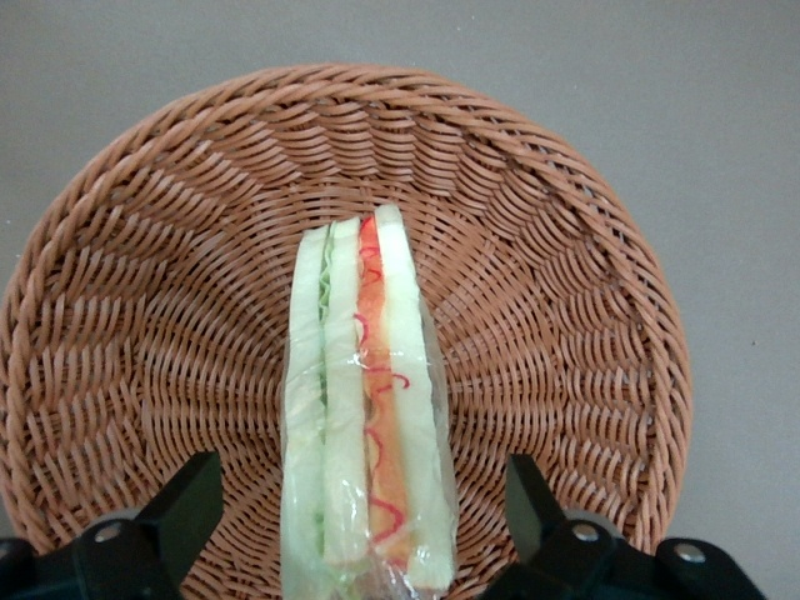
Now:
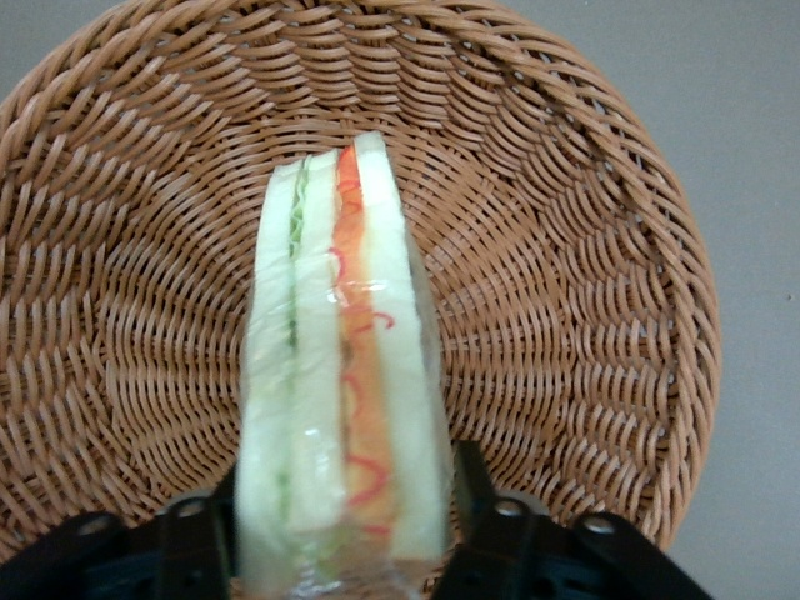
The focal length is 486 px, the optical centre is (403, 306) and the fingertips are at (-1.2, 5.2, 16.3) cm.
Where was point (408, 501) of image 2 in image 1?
[422, 538]
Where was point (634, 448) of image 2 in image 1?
[618, 480]
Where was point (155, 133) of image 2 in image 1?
[197, 199]
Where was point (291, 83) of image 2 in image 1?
[319, 158]
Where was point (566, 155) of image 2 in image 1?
[559, 227]
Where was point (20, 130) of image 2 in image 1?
[87, 204]
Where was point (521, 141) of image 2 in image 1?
[520, 212]
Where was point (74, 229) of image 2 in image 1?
[121, 283]
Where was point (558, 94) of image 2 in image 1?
[552, 181]
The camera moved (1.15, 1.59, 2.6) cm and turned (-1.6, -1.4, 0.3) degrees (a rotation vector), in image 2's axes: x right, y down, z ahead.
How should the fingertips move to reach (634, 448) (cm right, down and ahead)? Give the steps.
Match in image 1: (618, 480)
Lens distortion: small
Without the rotation = (618, 480) rotated by (1.6, 1.4, -0.3) degrees = (631, 466)
Shift in y = 466 - 448 = 18 px
Pixels from centre = 466 - 306 = 160 px
Depth = (focal length × move down - pixels from centre × move ahead) / shift = (486 × 1.59 - 160 × 2.6) / 18 = (772.74 - 416) / 18 = 356.74 / 18 = 19.8 cm
Right of the camera = (x - centre x) × depth / focal length = (634 - 403) × 19.8 / 486 = 9.4 cm
Down from the camera = (y - centre y) × depth / focal length = (448 - 306) × 19.8 / 486 = 5.8 cm
Offset = (right, down, depth) - fingertips = (9.4, 5.8, 19.8) - (-1.2, 5.2, 16.3) = (10.6, 0.6, 3.5) cm
Between the fingers? no
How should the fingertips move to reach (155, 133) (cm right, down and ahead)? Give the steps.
Match in image 1: (197, 199)
Lens distortion: small
Without the rotation = (197, 199) rotated by (1.6, 1.4, -0.3) degrees = (209, 187)
Shift in x = 209 - 155 = 54 px
Pixels from centre = 209 - 403 = -194 px
Depth = (focal length × move right - pixels from centre × move ahead) / shift = (486 × 1.15 - (-194) × 2.6) / 54 = (558.9 - (-504.4)) / 54 = 1063.3 / 54 = 19.7 cm
Right of the camera ≈ -10.2 cm
Down from the camera ≈ -7.1 cm
Offset = (right, down, depth) - fingertips = (-10.2, -7.1, 19.7) - (-1.2, 5.2, 16.3) = (-9.0, -12.3, 3.4) cm
Between the fingers? no
